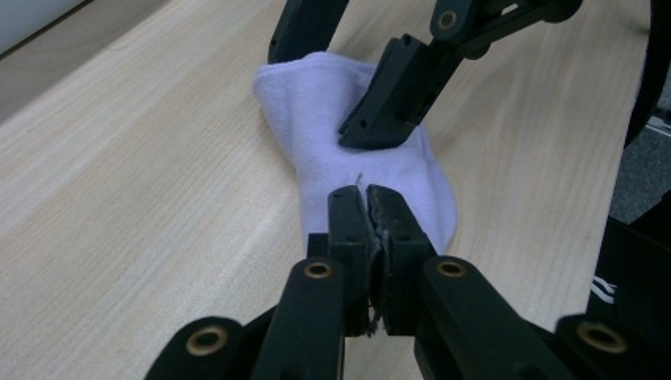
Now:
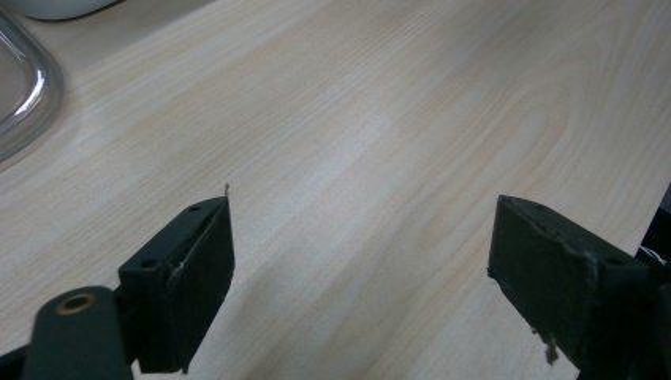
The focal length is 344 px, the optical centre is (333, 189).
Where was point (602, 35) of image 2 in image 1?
[494, 93]
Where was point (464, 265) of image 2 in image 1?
out of view
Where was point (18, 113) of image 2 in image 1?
out of view
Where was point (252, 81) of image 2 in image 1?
[30, 267]
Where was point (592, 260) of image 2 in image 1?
on the gripper
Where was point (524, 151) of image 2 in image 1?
hidden
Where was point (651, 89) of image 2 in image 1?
[554, 161]
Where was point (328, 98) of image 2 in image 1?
[141, 272]
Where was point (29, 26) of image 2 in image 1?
out of view
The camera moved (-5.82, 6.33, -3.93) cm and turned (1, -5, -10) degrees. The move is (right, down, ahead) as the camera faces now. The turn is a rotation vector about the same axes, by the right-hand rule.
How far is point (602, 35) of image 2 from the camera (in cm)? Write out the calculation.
Match in image 1: (494, 93)
Lens distortion: small
Corrected for the turn = (494, 93) rotated by (-1, 5, 10) degrees = (546, 128)
Disparity in y = 128 - 35 = 93 px
Pixels from centre = 128 - 189 = -61 px
Depth = (focal length * move down - pixels from centre * move ahead) / disparity = (344 * 6.33 - (-61) * (-3.93)) / 93 = (2177.52 - 239.73) / 93 = 1937.79 / 93 = 20.8 cm
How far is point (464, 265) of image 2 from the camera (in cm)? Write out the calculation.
Match in image 1: out of view, so can't triangulate
Estimated depth ~ 13.0 cm
